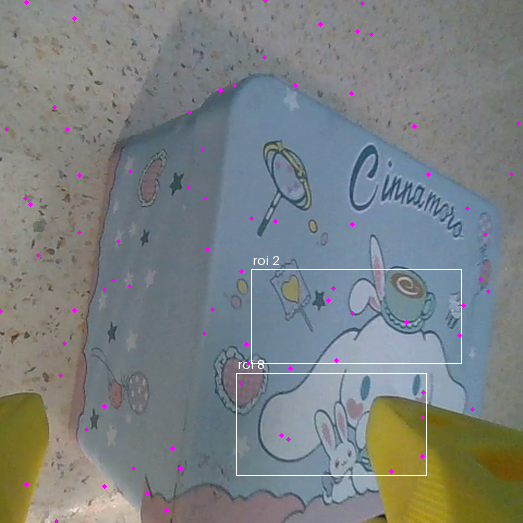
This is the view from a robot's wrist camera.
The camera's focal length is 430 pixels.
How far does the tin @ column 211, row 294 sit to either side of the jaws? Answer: 0.1 cm to the right
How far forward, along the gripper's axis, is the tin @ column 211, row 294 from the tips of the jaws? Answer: 1.7 cm
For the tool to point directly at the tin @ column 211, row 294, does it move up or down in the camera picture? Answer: up
